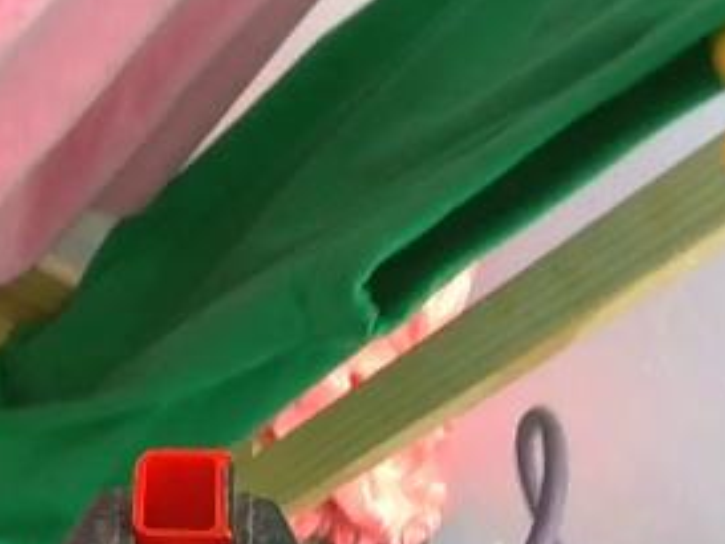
- Is the red pen cap @ (187,524) nearer to the camera than the point at (543,264), or the other way round?
- The red pen cap @ (187,524)
- is the point at (452,49) nearer to camera compared to the point at (527,80)
- Nope
- Does the point at (681,441) lie farther from the camera than the point at (513,99)?
- Yep
- What's the depth to the point at (245,478) (centimeters)?
- 61.7 centimetres
- For this image, determine the depth of the point at (466,391). Report lengths in centimeters.
- 54.3 centimetres
